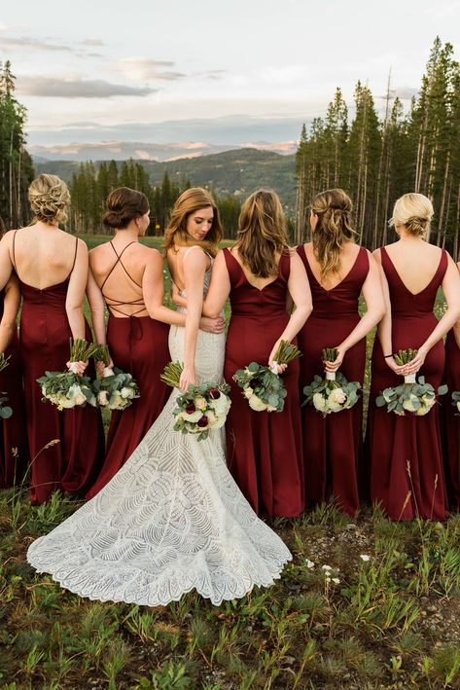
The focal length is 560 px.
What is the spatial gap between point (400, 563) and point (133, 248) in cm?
406

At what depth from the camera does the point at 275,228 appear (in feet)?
17.6

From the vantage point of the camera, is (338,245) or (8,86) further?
(8,86)

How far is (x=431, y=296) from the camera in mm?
5973

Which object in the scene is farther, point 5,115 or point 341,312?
point 5,115

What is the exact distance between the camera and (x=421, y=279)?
19.2 ft

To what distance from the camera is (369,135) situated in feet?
212

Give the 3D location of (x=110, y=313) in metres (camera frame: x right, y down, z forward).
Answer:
(-1.34, -0.35, 6.27)

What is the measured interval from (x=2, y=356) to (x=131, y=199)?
85.7 inches

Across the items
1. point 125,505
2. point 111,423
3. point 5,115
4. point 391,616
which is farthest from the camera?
point 5,115

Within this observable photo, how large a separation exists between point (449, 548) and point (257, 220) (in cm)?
356

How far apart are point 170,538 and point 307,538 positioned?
1441mm

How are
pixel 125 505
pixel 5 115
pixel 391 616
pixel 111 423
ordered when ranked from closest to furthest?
1. pixel 391 616
2. pixel 125 505
3. pixel 111 423
4. pixel 5 115

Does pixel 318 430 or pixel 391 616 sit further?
pixel 318 430

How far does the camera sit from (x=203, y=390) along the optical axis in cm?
508

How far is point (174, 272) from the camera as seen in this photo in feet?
19.3

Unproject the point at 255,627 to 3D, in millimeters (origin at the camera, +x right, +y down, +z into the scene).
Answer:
(194, 2160, 4277)

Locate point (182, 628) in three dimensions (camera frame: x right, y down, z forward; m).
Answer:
(-0.36, 2.14, 4.22)

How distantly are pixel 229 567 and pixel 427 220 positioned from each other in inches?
152

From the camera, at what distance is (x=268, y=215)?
17.6 ft

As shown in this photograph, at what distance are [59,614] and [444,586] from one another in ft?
10.5

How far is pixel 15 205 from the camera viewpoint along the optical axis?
205ft

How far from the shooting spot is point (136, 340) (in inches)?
244
